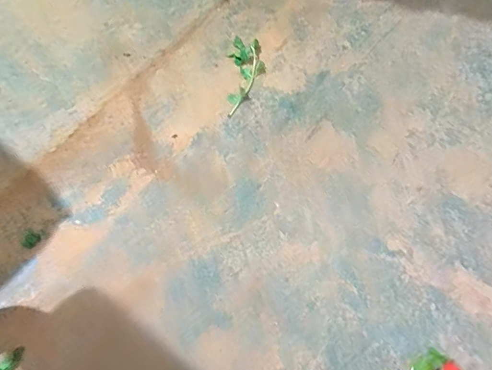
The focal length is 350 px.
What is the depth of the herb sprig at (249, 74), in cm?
67.1
